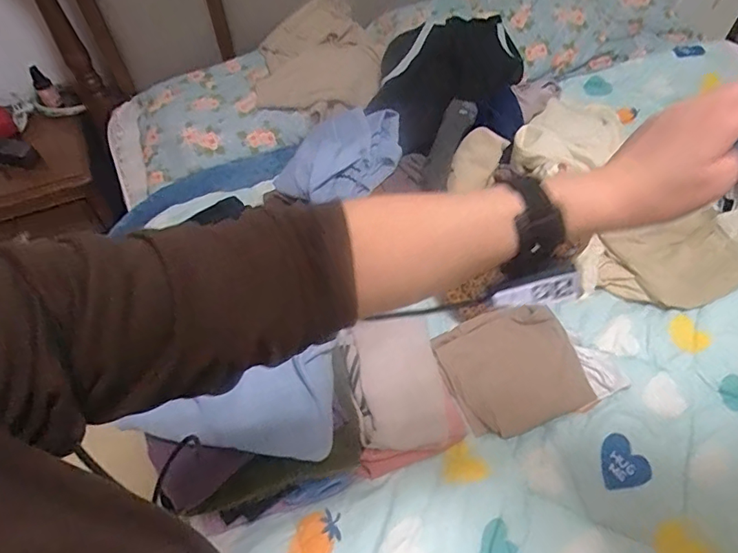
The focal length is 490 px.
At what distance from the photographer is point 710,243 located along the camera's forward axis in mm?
1019

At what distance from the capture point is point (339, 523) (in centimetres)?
81.1

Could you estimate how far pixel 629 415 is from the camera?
0.880 meters

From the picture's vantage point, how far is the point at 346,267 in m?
0.299

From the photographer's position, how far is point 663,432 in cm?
86.5

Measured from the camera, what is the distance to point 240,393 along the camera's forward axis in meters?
0.695

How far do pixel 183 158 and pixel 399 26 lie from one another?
0.671 m

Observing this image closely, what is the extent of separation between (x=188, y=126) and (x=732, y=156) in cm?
115.0

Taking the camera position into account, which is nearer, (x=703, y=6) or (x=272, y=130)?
(x=272, y=130)

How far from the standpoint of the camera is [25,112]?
1.595 metres

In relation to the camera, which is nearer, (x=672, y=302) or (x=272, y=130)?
(x=672, y=302)

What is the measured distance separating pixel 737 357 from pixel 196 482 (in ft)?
3.251

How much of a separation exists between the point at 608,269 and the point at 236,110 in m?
0.939

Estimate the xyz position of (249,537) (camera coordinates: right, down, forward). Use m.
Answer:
(-0.192, 0.421, 0.794)

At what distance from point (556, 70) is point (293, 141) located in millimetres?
749

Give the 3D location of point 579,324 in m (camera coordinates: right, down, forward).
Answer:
(0.422, 0.097, 0.990)

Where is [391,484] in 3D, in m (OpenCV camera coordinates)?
(0.040, 0.358, 0.851)

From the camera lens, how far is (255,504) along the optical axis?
0.765 meters

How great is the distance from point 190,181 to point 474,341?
771 mm

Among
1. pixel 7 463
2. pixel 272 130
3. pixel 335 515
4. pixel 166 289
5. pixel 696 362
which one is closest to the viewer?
pixel 7 463

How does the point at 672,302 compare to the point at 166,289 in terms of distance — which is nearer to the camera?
the point at 166,289

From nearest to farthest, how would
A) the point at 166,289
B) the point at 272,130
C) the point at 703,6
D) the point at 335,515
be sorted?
the point at 166,289 < the point at 335,515 < the point at 272,130 < the point at 703,6

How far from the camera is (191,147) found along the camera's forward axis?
118.4cm
